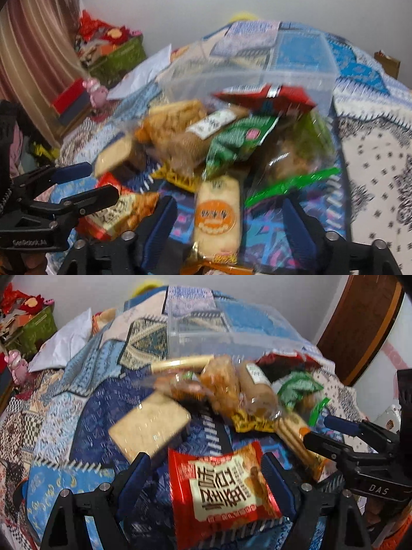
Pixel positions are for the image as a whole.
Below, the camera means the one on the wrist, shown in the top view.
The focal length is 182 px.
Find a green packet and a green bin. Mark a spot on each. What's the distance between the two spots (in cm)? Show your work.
Green packet: pixel (236, 142), depth ≈ 12.9 cm
Green bin: pixel (117, 57), depth ≈ 113.7 cm
Difference in the image plane ≈ 123.4 cm
Depth difference = 113.7 - 12.9 = 100.8 cm
Distance = √(difference in the image plane² + depth difference²) = √(123.4² + 100.8²) = 159.3 cm
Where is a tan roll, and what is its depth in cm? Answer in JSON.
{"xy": [201, 133], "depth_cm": 17.0}
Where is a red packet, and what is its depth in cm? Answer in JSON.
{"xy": [266, 98], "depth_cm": 14.1}
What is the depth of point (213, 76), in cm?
22.1
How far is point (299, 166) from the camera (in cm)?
13.7
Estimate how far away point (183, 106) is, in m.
0.204
